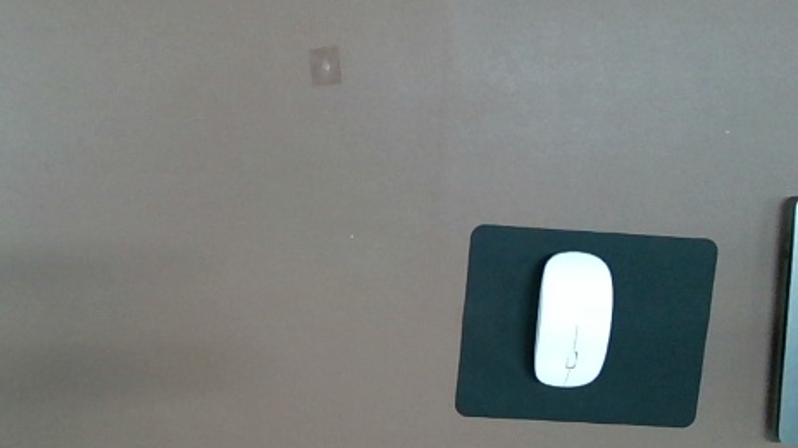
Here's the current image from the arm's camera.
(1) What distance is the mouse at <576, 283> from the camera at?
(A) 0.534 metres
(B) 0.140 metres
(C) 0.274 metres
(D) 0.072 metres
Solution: A
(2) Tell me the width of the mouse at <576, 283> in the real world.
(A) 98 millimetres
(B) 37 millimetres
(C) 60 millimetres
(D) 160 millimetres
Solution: C
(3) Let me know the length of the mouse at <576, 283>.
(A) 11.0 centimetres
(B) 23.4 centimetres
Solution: A
